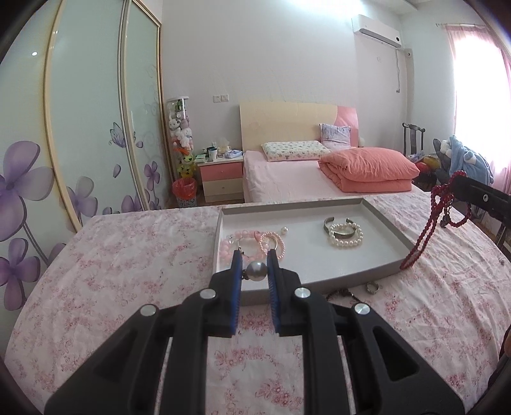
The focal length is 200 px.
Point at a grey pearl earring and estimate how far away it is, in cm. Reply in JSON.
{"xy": [257, 271], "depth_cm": 11.4}
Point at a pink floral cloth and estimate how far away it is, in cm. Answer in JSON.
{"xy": [127, 255], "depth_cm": 31.3}
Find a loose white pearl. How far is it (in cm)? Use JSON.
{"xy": [284, 230], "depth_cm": 35.8}
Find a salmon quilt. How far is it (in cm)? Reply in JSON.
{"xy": [367, 169], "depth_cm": 111.6}
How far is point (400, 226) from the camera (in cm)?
35.3
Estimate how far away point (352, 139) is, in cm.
215.0
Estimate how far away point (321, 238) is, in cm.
34.2
